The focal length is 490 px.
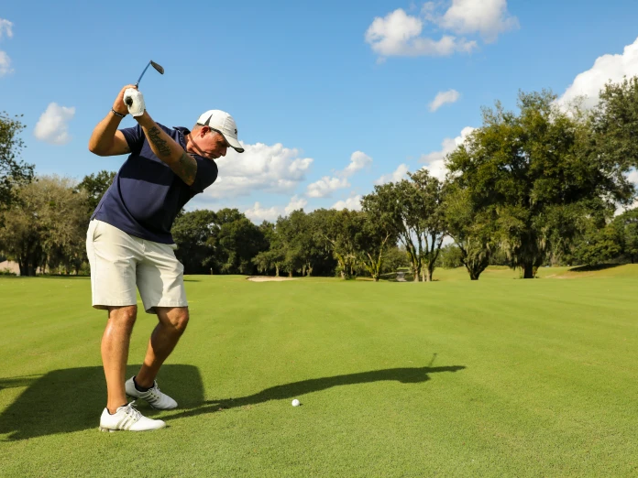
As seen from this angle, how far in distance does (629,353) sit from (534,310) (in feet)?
15.8

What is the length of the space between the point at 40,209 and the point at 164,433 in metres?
48.3

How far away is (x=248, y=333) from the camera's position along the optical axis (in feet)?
26.6

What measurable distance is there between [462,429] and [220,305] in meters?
10.7

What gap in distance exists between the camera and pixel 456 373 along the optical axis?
5387 millimetres

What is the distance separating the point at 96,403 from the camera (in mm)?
4195

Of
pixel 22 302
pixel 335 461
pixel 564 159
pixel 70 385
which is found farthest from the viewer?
pixel 564 159

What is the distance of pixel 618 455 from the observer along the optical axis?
314 centimetres

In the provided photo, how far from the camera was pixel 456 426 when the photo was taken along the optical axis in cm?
365

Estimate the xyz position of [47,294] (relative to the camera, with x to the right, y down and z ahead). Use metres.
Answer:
(-10.50, 2.14, 18.72)

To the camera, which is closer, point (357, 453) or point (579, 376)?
point (357, 453)

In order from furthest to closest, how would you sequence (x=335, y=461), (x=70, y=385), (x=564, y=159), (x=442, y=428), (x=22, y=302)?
(x=564, y=159) > (x=22, y=302) > (x=70, y=385) > (x=442, y=428) > (x=335, y=461)

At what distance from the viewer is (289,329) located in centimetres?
861

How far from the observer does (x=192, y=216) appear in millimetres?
76337

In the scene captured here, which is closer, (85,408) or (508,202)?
(85,408)

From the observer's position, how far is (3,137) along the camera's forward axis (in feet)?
126

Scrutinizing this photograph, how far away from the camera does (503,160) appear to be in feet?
126

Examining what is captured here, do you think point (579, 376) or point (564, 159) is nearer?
point (579, 376)

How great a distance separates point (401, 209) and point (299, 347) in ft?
133

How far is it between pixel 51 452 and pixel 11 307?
40.6ft

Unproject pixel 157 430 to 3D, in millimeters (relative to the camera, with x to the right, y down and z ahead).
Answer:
(-1150, 1365, 3466)

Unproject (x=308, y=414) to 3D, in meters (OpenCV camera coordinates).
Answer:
(-0.09, 1.40, 3.93)

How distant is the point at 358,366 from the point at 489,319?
521 centimetres
